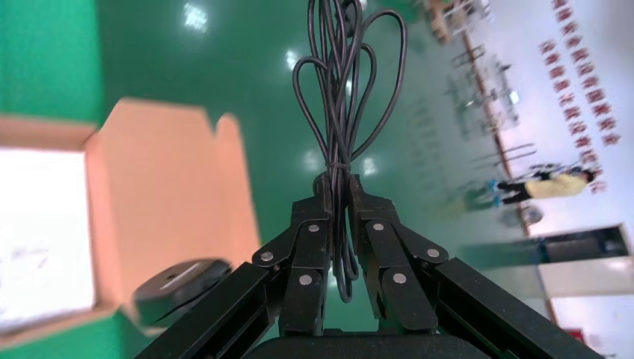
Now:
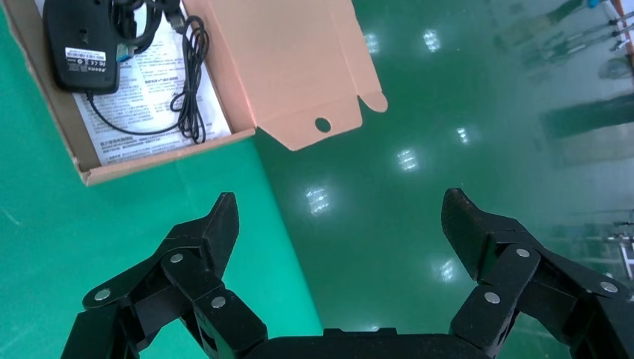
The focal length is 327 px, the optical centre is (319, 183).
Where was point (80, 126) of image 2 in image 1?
out of view
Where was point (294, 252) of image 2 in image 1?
out of view
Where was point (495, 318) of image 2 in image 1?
on the gripper
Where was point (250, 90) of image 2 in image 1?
[144, 238]
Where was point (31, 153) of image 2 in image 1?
out of view
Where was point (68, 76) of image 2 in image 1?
out of view
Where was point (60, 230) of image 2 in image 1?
out of view
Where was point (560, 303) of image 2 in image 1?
on the gripper
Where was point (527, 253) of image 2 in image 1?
on the gripper
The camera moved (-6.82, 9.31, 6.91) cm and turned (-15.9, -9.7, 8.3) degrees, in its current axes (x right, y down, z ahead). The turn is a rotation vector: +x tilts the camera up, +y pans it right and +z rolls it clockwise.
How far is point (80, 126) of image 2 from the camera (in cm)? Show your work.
Match in image 1: out of view, so can't triangulate
Depth by eye ≈ 32.6 cm
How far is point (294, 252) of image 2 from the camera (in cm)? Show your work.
Match in image 1: out of view, so can't triangulate
Depth by eye ≈ 45.7 cm
